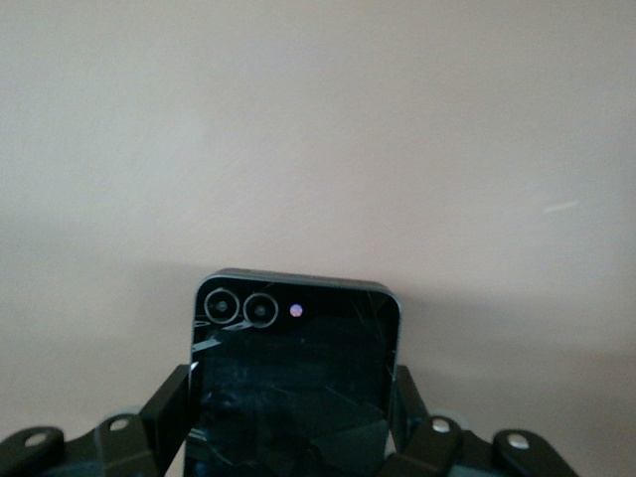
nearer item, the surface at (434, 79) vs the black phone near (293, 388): black phone near (293, 388)
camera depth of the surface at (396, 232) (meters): 0.21
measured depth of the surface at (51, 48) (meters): 0.20
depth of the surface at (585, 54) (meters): 0.21
